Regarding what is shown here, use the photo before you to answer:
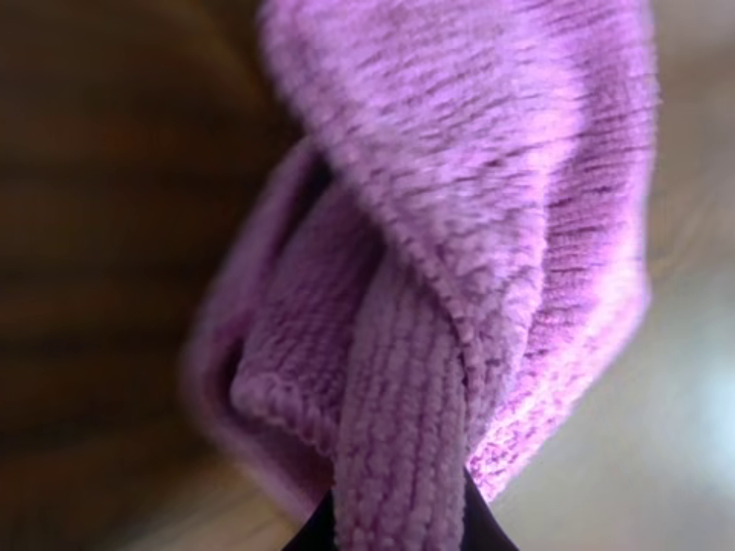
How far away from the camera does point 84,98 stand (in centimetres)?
8.1

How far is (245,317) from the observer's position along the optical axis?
0.308 feet

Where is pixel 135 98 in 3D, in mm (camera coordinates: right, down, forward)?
(-39, -30, 86)

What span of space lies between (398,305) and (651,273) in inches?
9.75

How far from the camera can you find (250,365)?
0.089 m

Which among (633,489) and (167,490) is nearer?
(167,490)

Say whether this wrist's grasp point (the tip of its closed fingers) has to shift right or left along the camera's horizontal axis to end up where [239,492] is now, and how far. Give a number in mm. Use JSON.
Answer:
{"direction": "left", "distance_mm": 31}

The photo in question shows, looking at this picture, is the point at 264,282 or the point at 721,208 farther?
the point at 721,208

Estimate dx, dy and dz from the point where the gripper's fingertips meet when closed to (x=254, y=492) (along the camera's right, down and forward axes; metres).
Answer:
(-0.029, 0.011, 0.010)

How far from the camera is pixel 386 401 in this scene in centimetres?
7.5

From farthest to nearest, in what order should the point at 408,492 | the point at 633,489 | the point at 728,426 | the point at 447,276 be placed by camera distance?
the point at 728,426 → the point at 633,489 → the point at 447,276 → the point at 408,492

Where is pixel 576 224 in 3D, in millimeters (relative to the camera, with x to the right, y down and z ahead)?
(59, -14, 137)

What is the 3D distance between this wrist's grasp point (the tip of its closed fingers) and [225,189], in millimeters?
60

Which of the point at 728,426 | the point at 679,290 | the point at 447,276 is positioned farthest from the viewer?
the point at 728,426

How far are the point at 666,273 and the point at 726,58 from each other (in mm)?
239

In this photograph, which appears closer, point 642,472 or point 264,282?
point 264,282

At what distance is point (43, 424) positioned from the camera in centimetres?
7.9

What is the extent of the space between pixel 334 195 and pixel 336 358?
0.117 feet

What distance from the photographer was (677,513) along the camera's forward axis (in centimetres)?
34.4

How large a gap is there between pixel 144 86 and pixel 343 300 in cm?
5.0

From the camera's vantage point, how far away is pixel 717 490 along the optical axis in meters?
0.446

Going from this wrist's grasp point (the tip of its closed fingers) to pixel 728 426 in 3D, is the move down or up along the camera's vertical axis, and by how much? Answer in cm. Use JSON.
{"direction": "down", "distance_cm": 11.7}

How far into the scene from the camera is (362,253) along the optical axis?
99 millimetres

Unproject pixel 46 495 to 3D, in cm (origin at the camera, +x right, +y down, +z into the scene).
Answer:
(-5.0, 3.4, 8.0)

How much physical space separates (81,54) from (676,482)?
0.412 meters

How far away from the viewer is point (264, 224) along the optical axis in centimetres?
10.1
